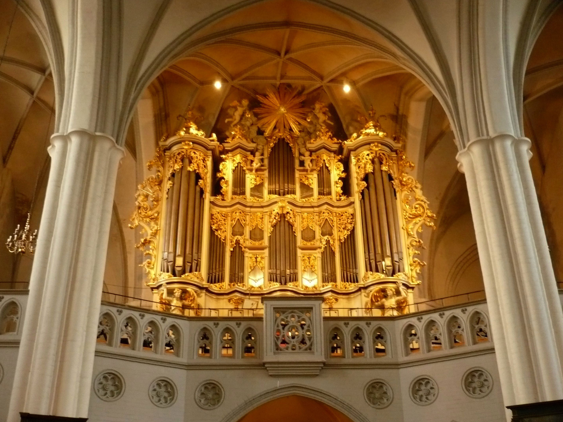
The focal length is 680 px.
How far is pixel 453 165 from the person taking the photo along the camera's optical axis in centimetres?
1959

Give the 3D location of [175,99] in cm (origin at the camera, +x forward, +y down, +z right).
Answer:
(1858, -304, -290)

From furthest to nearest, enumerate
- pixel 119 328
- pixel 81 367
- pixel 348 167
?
pixel 348 167 > pixel 119 328 > pixel 81 367

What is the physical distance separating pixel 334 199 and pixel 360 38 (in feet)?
12.8

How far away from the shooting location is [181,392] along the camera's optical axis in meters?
12.8

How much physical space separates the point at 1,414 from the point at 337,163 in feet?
31.7

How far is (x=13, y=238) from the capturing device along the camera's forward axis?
57.5ft

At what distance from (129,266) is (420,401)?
929cm

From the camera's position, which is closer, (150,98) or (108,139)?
(108,139)

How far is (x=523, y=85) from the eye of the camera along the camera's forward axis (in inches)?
596

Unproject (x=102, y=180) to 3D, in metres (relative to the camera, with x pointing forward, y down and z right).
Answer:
(12.25, -0.55, -3.22)

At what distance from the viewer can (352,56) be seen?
17570 mm

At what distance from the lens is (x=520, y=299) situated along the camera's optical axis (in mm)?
11364

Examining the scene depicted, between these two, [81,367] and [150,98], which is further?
[150,98]

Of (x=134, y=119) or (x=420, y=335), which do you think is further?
(x=134, y=119)

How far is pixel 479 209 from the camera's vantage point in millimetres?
12515

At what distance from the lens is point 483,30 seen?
13312 millimetres

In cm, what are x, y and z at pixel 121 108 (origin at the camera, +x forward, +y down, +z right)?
(1309, -197, -307)

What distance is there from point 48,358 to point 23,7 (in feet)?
26.1

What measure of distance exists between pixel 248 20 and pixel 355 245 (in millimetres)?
6021

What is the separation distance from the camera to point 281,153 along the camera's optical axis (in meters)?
17.7

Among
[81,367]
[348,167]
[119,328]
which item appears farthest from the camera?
[348,167]

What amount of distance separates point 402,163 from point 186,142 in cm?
547
